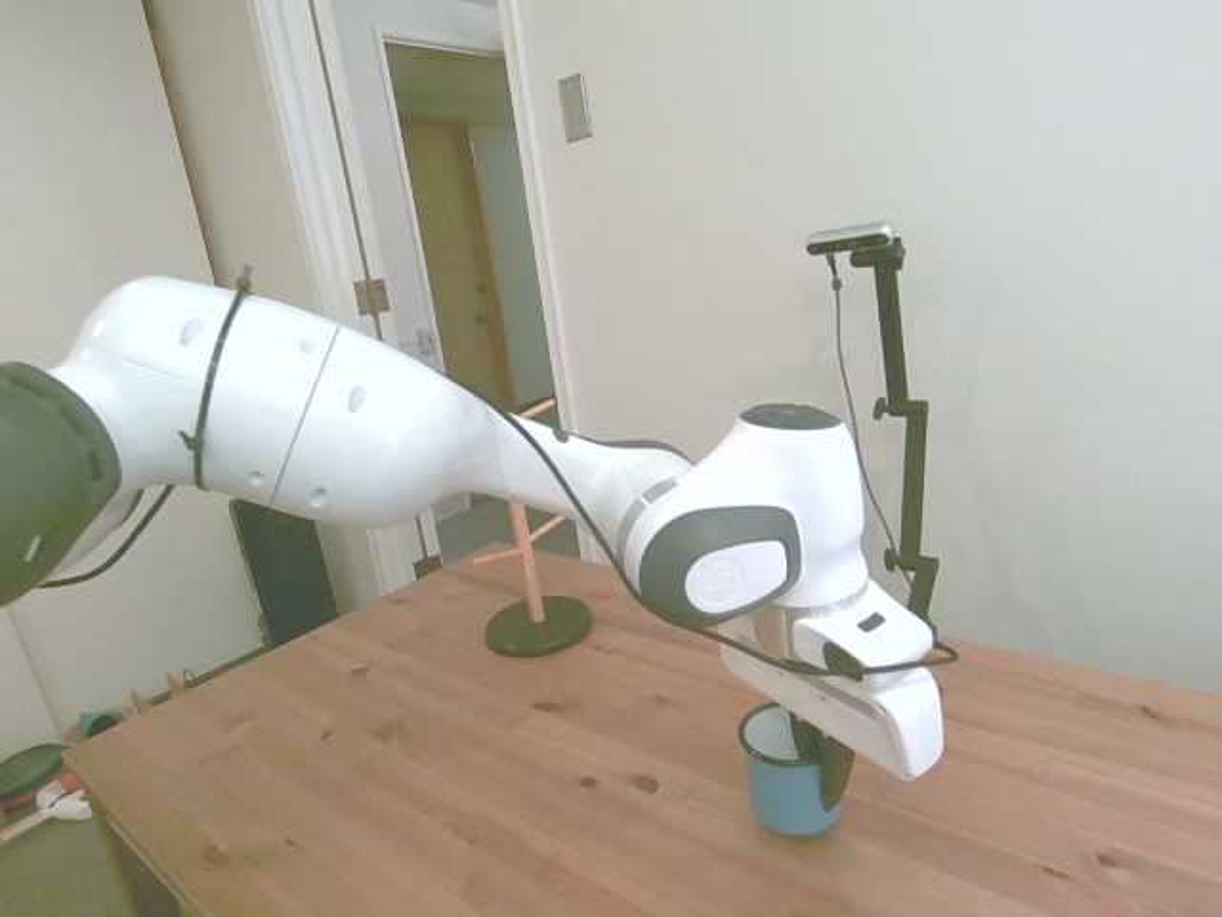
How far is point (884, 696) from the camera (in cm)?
49.5
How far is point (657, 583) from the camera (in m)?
0.474
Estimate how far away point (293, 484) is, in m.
0.387
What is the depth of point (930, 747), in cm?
50.5
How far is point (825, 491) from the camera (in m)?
0.492
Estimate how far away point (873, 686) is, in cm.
49.0
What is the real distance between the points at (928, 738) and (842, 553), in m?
0.134
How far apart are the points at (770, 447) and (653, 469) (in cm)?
9.2
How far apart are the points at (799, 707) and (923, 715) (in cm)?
11.2
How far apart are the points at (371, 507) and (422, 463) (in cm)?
3.6
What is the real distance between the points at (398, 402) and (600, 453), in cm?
20.6
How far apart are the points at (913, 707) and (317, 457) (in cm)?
39.9
